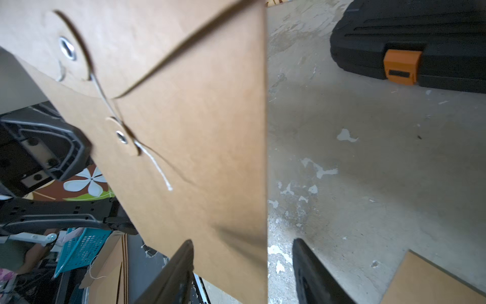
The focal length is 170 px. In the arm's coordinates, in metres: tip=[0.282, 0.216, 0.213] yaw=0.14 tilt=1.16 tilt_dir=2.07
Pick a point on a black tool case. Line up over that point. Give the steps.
Black tool case: pixel (441, 27)
Going straight down, the gripper lands at: (256, 250)
Gap right in the picture ≈ 0.188 m
Gap up in the picture ≈ 0.214 m
Picture right, in the arm's axes = (cos(yaw), sin(yaw)) = (cos(0.14), sin(0.14)) = (0.990, 0.140)
Picture up, in the arm's axes = (-sin(yaw), cos(yaw)) = (-0.140, 0.990)
Move = gap right × picture right + gap up × picture up = 0.188 × (0.990, 0.140) + 0.214 × (-0.140, 0.990) = (0.156, 0.238) m
New position = tip + move = (0.282, 0.216) + (0.156, 0.238) = (0.438, 0.454) m
Distance to move = √(0.156² + 0.238²) = 0.285 m
Already lined up (within 0.02 m)? 0.285 ≥ 0.02, so no
